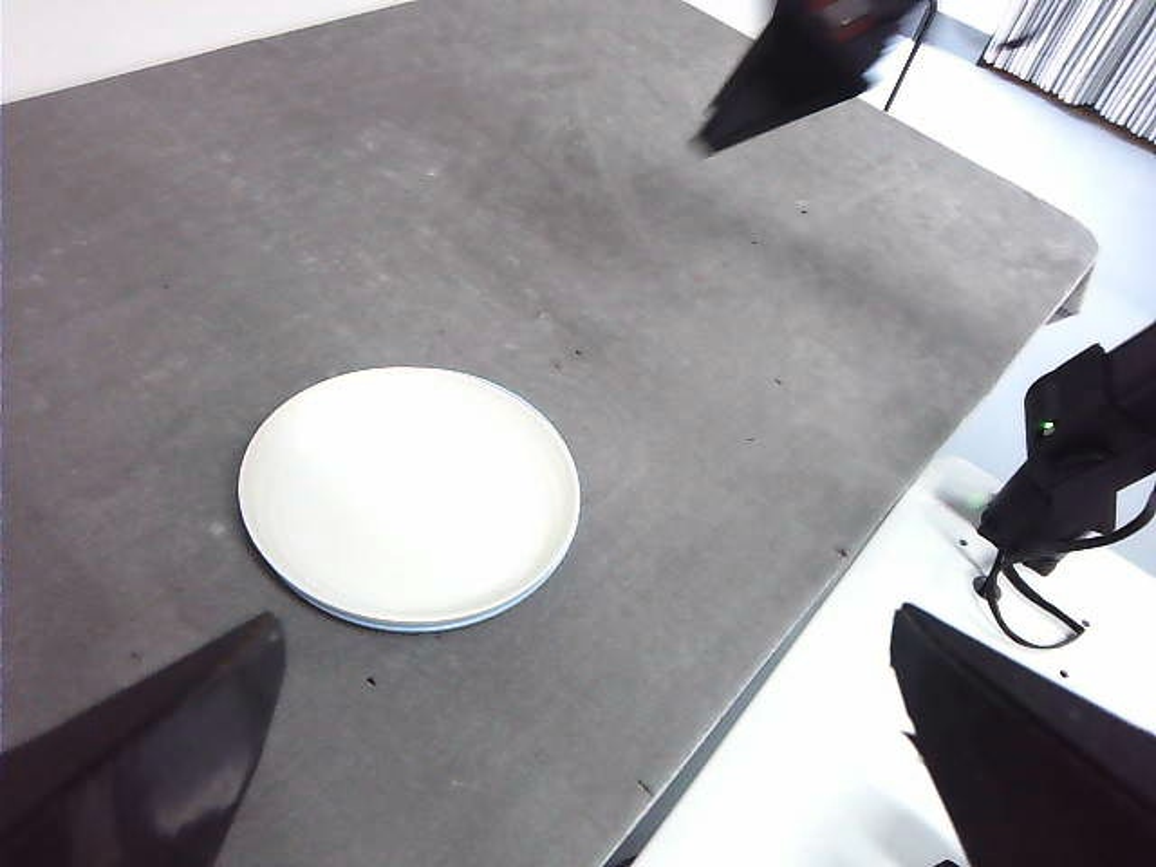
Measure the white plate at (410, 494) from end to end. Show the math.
True size ≈ 20.9 cm
Edges: (239, 500), (578, 500)
Size in pixels = 578 - 239 = 339 px
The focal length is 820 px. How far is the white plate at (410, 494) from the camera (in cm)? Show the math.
Distance = focal length × true size / size in pixels = 820 × 20.9 / 339 = 50.6 cm
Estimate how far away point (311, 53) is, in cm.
86.6
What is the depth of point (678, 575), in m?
0.533
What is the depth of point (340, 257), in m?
0.673
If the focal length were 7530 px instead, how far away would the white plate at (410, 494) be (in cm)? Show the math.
Distance = focal length × true size / size in pixels = 7530 × 20.9 / 339 = 464.2 cm
